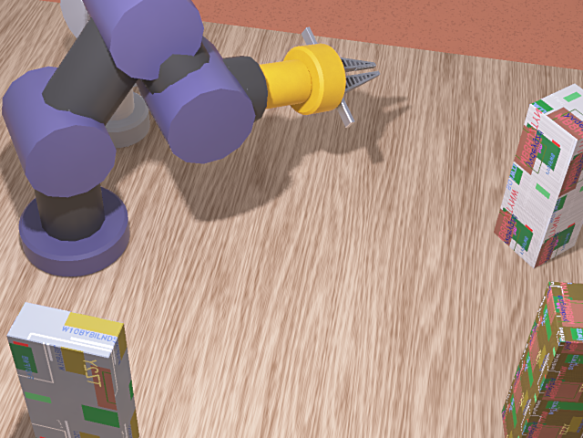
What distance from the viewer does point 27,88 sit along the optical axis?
1.001m

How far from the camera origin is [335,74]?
3.528 ft

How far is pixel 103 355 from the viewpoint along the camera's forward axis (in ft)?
2.627

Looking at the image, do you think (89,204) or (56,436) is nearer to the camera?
(56,436)

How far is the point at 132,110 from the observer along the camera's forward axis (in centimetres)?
125.0

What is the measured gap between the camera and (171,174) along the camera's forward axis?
1224 mm

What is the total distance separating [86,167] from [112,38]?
0.157m

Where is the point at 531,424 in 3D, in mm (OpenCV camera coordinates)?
(224, 192, 892)

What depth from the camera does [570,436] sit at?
90.3 centimetres

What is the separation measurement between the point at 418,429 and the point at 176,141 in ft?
1.259

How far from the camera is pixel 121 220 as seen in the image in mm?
1117

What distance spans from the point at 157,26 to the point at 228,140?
0.480ft

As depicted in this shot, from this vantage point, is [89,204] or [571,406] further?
[89,204]

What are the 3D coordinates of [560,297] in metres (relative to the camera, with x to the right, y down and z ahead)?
(0.234, 0.069, 0.832)

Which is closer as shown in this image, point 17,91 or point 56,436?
point 56,436

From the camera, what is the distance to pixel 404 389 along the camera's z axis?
1.012 metres

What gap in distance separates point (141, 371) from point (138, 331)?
0.054 meters

